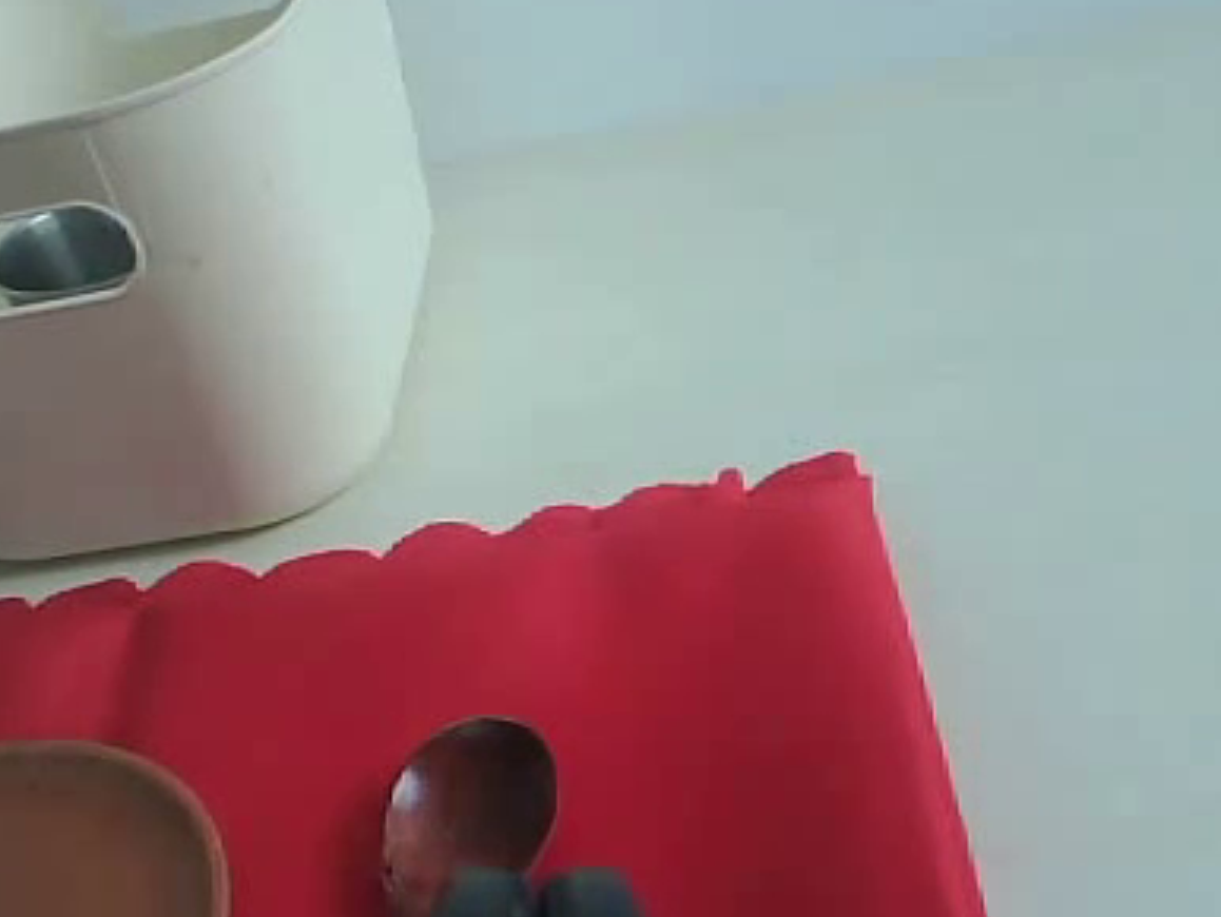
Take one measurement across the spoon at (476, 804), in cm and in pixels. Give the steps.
Physical size ≈ 4.6 cm
Opposite edges: (384, 872), (550, 751)
Size in the image = √((550 - 384)² + (872 - 751)²) = 205 px
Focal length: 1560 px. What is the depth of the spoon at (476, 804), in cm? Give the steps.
Depth = focal length × physical size / size in the image = 1560 × 4.6 / 205 = 35.0 cm
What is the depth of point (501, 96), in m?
0.679
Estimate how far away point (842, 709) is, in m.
0.358
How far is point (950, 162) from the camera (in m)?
0.586
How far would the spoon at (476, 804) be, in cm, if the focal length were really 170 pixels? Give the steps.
Depth = focal length × physical size / size in the image = 170 × 4.6 / 205 = 3.8 cm
